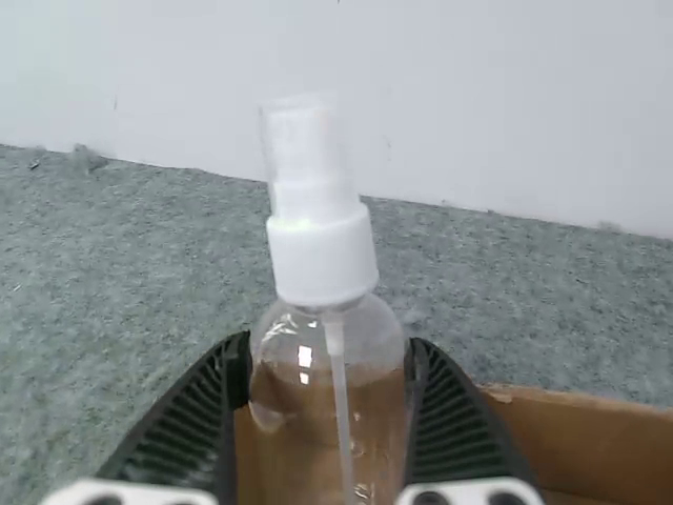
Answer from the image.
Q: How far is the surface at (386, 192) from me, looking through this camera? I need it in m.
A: It's about 0.448 metres away.
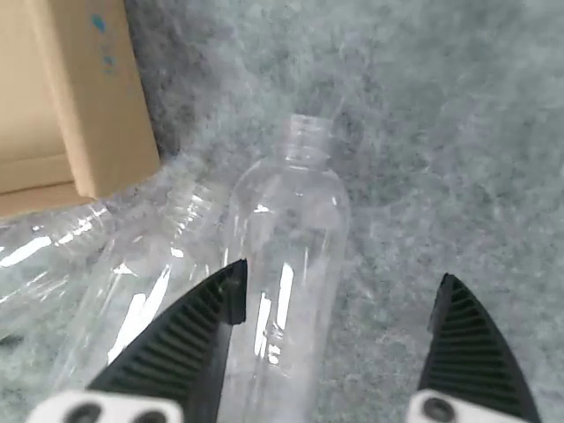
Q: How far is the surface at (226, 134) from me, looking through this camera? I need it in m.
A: It's about 0.148 metres away.
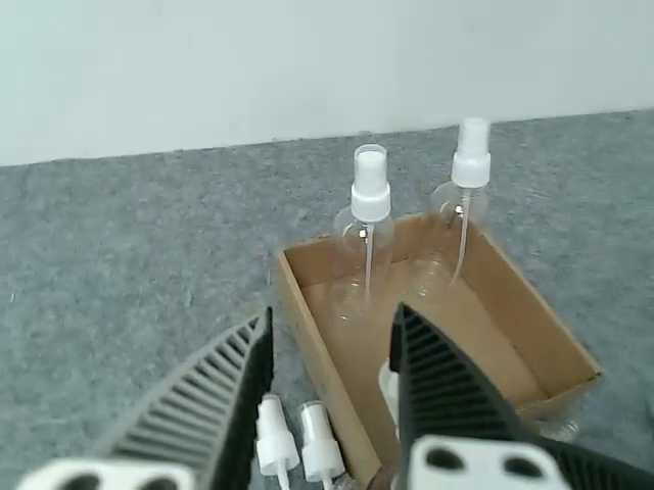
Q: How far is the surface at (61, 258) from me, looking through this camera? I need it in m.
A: It's about 0.362 metres away.
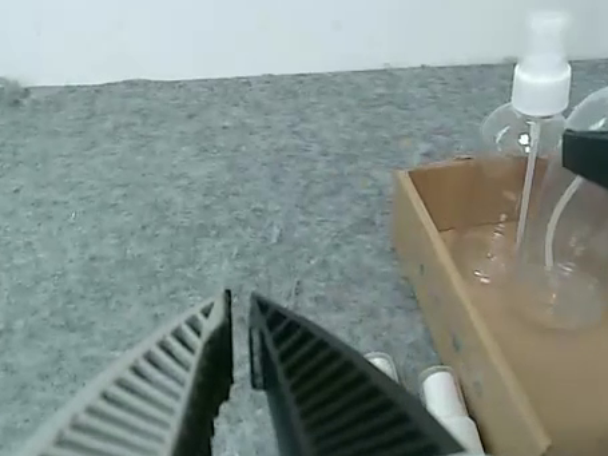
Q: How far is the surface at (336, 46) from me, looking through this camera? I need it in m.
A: It's about 0.490 metres away.
